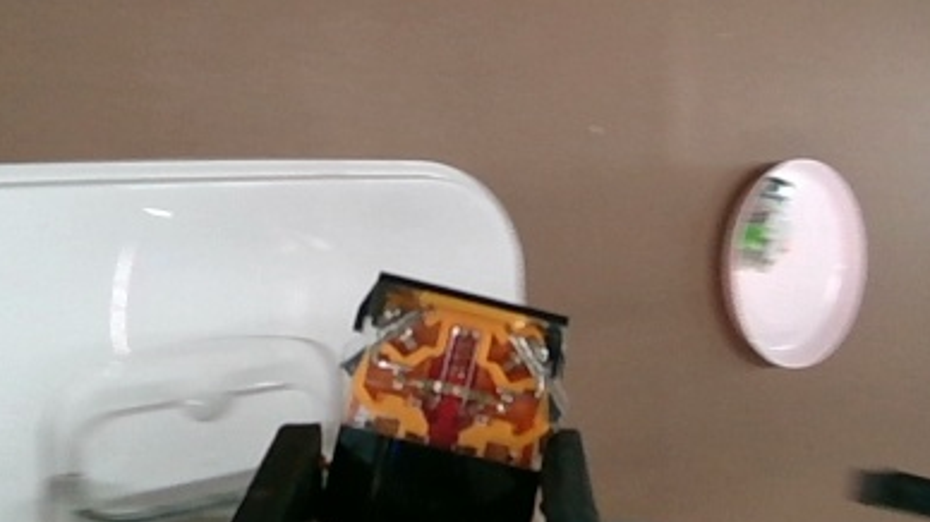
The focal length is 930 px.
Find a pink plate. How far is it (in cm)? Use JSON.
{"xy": [794, 252], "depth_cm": 81.1}
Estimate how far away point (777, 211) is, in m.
0.80
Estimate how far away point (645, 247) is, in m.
0.72
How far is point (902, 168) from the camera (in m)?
0.93
